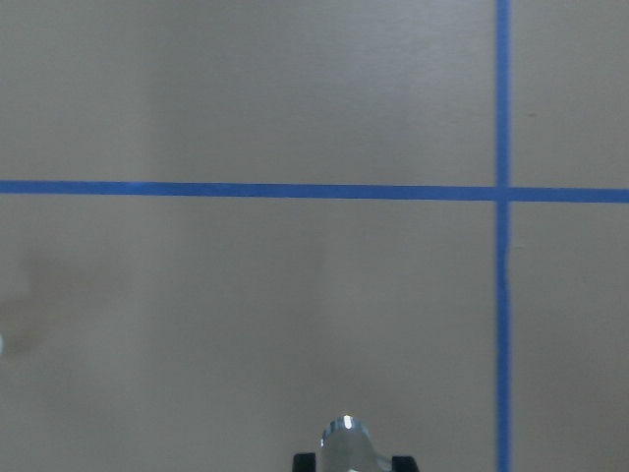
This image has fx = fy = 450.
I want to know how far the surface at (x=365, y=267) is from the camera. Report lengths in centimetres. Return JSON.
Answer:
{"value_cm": 33.0}
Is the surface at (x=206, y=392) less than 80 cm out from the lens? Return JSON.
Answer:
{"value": true}
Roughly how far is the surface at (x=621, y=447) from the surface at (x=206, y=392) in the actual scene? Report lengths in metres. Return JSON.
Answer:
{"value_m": 0.299}
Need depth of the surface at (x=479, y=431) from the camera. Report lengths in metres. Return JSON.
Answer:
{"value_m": 0.324}
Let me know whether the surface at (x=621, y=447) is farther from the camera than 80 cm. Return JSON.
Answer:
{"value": false}
